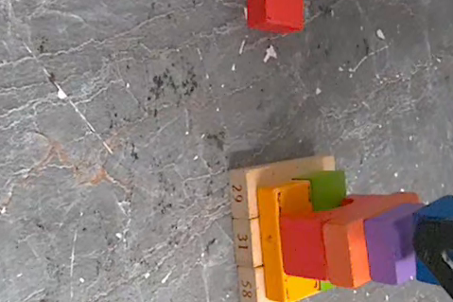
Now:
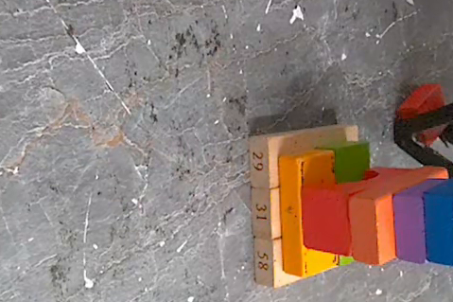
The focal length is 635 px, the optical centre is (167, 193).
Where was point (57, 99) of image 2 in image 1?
[41, 142]
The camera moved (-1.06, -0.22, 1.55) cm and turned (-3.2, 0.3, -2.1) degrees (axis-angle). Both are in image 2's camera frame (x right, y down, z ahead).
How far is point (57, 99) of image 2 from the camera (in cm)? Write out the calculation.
Match in image 1: (41, 142)
Lens distortion: small, but non-square pixels can throw off triangulation
Depth by eye ≈ 26.1 cm
